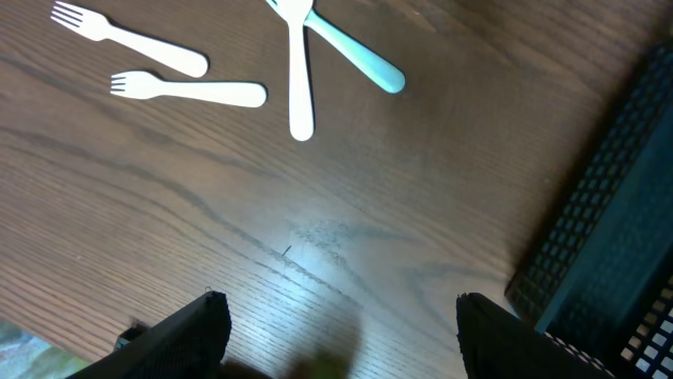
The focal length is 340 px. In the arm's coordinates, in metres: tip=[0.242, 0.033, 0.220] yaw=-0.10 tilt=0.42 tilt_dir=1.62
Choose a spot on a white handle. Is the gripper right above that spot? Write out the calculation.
White handle: at (183, 59)
Spot straight below the gripper: (353, 216)
Gap right in the image ≈ -0.168 m
Gap up in the image ≈ 0.151 m
Image right, in the arm's axes = (cos(yaw), sin(yaw)) = (cos(-0.10), sin(-0.10)) = (0.995, -0.100)
Image up, in the arm's axes = (-sin(yaw), cos(yaw)) = (0.100, 0.995)
Move = gap right × image right + gap up × image up = -0.168 × (0.995, -0.100) + 0.151 × (0.100, 0.995) = (-0.152, 0.167) m
New position = tip + move = (0.242, 0.033) + (-0.152, 0.167) = (0.090, 0.200) m
Length of the move = √((-0.152)² + 0.167²) = 0.226 m
Lined up (within 0.02 m)? 0.226 ≥ 0.02, so no
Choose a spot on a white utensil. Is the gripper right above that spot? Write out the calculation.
White utensil: at (137, 84)
Spot straight below the gripper: (353, 216)
Gap right in the image ≈ -0.217 m
Gap up in the image ≈ 0.127 m
Image right, in the arm's axes = (cos(yaw), sin(yaw)) = (cos(-0.10), sin(-0.10)) = (0.995, -0.100)
Image up, in the arm's axes = (-sin(yaw), cos(yaw)) = (0.100, 0.995)
Move = gap right × image right + gap up × image up = -0.217 × (0.995, -0.100) + 0.127 × (0.100, 0.995) = (-0.203, 0.148) m
New position = tip + move = (0.242, 0.033) + (-0.203, 0.148) = (0.039, 0.181) m
Length of the move = √((-0.203)² + 0.148²) = 0.251 m
Lined up (within 0.02 m)? 0.251 ≥ 0.02, so no
